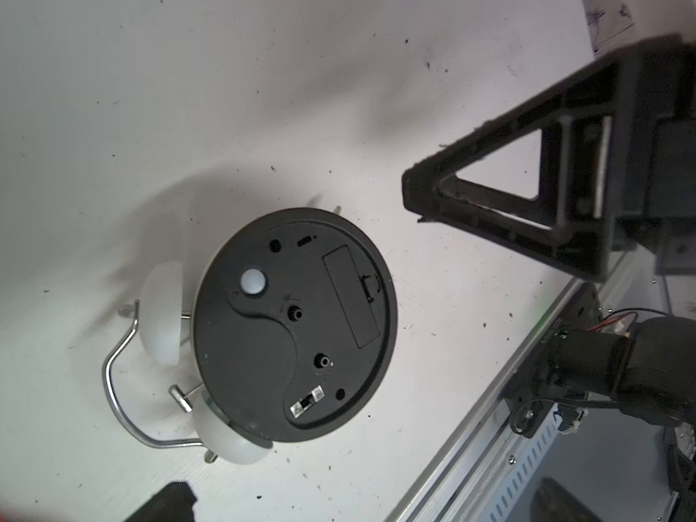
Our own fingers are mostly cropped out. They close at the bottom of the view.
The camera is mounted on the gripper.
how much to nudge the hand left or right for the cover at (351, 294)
Left 0.6 centimeters
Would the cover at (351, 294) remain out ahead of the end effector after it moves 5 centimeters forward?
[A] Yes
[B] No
[A]
